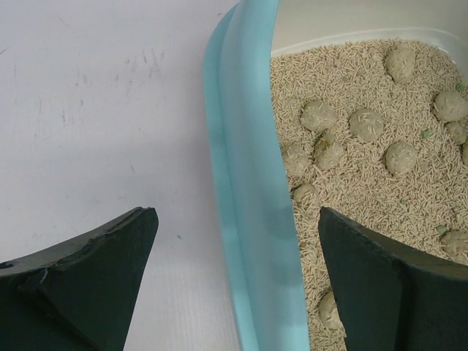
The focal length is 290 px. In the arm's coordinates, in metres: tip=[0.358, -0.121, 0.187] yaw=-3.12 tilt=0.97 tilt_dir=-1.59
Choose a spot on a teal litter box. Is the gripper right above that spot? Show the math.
Teal litter box: pixel (251, 184)
Where the gripper would land: (229, 210)
Error right in the picture ≈ 0.011 m
Error up in the picture ≈ 0.017 m
Picture right, in the arm's axes = (cos(yaw), sin(yaw)) = (cos(-3.12), sin(-3.12)) = (-1.000, -0.022)
Picture up, in the arm's axes = (-sin(yaw), cos(yaw)) = (0.022, -1.000)
Move = error right · picture right + error up · picture up = 0.011 · (-1.000, -0.022) + 0.017 · (0.022, -1.000) = (-0.011, -0.017) m
Goal = tip + move = (0.358, -0.121) + (-0.011, -0.017) = (0.347, -0.138) m
Length of the move = √((-0.011)² + (-0.017)²) = 0.02025 m
Lined up (within 0.02 m)? 0.02025 ≥ 0.02, so no
